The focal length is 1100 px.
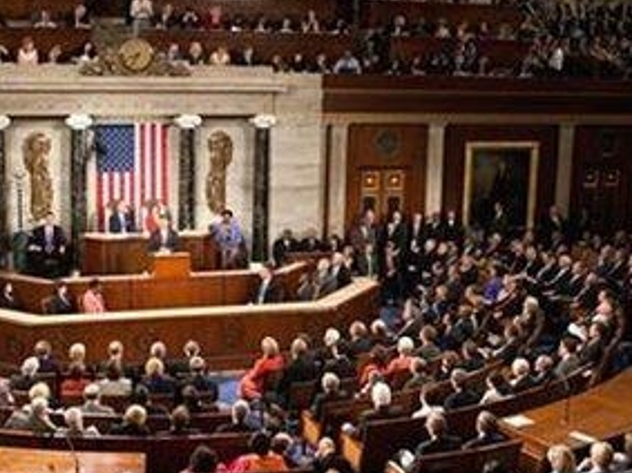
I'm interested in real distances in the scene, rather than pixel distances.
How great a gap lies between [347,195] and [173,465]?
12.0 meters

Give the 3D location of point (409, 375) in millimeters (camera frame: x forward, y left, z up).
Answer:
(11960, -1005, -1509)

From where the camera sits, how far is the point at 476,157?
22.2m

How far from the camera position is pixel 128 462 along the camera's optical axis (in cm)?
877

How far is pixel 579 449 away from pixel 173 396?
4197mm

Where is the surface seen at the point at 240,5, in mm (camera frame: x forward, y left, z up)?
(22401, 1555, 4699)

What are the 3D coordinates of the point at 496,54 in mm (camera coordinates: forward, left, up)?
(23179, -3717, 3761)

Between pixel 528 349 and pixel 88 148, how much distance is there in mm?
8626

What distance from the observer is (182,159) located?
19063mm

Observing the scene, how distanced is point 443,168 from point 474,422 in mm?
11767

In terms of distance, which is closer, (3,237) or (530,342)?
(530,342)

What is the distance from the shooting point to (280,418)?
11.4 meters

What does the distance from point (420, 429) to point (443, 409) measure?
288 millimetres

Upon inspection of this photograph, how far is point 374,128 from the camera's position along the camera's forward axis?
69.0 ft

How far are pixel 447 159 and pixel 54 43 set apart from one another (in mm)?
7858

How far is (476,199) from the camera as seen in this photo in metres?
22.4

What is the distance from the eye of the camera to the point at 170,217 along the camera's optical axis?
19152 mm

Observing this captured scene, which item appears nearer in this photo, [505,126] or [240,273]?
[240,273]

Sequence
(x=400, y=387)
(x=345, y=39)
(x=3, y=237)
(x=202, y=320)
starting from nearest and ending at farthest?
(x=400, y=387)
(x=202, y=320)
(x=3, y=237)
(x=345, y=39)

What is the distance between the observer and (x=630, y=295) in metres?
16.0

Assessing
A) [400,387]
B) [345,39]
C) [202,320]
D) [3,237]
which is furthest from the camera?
[345,39]

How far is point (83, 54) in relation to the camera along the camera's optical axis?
19029 millimetres

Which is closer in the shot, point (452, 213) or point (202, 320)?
point (202, 320)
